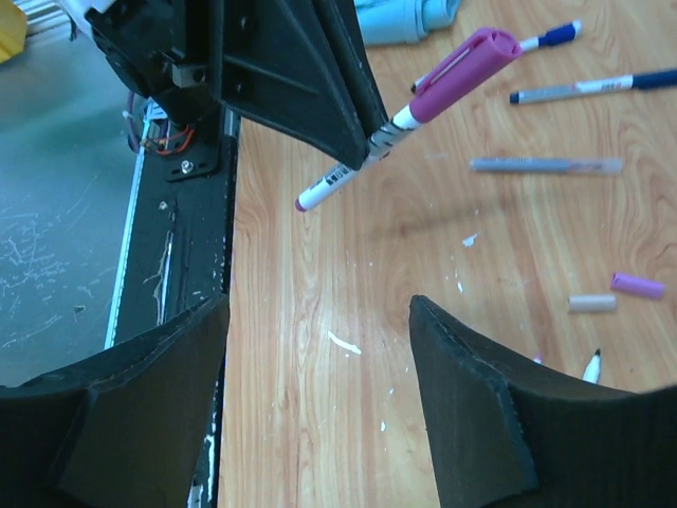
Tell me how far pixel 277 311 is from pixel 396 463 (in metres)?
0.158

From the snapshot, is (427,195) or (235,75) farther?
(427,195)

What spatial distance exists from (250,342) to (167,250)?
145mm

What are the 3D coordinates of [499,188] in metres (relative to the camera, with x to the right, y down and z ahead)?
(0.145, -0.055, 0.362)

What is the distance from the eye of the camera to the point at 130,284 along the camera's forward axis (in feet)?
1.413

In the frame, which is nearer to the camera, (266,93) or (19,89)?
(266,93)

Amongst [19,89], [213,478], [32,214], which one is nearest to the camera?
[213,478]

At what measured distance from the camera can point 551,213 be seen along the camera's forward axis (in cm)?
34.0

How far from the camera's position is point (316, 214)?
0.405 meters

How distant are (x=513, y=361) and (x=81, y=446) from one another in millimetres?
81

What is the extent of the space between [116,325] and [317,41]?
0.365 m

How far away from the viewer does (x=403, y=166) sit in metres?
0.399

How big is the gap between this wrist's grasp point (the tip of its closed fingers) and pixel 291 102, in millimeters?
98

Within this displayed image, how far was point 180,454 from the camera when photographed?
104mm

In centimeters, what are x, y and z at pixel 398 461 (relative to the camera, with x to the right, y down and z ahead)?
(4.6, 15.4, 29.9)

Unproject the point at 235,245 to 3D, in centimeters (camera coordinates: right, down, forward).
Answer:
(-10.1, -0.6, 41.7)

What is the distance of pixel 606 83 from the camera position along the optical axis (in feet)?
1.191

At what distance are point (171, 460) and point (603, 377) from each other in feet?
0.970

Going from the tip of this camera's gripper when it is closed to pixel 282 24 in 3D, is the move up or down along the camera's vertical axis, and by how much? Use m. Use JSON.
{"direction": "up", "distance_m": 0.115}

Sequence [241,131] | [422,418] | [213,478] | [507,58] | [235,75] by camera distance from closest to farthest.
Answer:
[507,58]
[235,75]
[422,418]
[213,478]
[241,131]

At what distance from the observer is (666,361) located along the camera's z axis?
0.913ft

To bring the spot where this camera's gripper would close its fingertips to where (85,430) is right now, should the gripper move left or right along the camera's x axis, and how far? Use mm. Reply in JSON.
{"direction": "left", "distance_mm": 33}

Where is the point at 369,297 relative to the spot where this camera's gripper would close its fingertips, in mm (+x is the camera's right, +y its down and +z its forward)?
(36, 21, 207)

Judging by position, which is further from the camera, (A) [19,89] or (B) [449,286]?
(A) [19,89]

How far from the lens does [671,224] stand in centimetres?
31.1

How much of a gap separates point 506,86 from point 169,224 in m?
0.376

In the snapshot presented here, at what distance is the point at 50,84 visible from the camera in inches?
25.11
